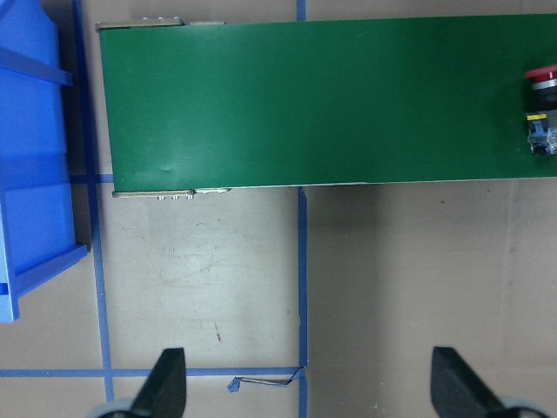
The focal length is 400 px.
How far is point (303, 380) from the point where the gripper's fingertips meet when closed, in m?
0.369

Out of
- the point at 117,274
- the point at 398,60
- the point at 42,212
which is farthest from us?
the point at 117,274

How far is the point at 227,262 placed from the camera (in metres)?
0.473

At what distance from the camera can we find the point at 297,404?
19.71 inches

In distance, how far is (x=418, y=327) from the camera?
48.6 centimetres

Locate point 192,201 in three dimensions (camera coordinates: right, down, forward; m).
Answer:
(-0.101, -0.010, 0.462)

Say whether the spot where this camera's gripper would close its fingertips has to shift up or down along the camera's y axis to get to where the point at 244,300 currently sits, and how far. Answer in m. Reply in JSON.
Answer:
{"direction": "down", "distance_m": 0.050}

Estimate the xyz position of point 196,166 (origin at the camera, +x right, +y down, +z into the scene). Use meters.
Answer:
(-0.081, -0.042, 0.387)

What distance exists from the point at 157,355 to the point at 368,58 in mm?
409

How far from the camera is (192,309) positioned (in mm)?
482

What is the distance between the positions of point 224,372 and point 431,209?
1.033ft

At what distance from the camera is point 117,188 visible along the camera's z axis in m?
0.390

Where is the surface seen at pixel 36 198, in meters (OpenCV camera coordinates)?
(-0.236, -0.012, 0.388)

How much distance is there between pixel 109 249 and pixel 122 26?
0.798ft

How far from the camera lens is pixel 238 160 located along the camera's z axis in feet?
1.266

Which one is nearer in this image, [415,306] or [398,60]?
[398,60]

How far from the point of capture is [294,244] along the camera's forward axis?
0.470 m

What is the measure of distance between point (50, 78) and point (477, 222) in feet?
1.574

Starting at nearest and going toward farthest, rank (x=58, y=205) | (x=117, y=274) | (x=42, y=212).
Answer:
(x=42, y=212), (x=58, y=205), (x=117, y=274)

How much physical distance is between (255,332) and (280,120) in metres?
0.256

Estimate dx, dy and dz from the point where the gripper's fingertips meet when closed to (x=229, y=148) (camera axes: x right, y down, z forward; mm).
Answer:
(-61, -117, 224)

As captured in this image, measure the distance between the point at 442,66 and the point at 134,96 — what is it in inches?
11.35

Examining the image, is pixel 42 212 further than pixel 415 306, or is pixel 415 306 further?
pixel 415 306

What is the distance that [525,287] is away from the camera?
47.8 centimetres

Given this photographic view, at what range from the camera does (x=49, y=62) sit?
0.409 meters

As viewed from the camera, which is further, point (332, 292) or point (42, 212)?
point (332, 292)

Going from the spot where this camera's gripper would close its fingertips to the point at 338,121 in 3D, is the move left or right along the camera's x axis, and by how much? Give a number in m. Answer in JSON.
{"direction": "right", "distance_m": 0.042}
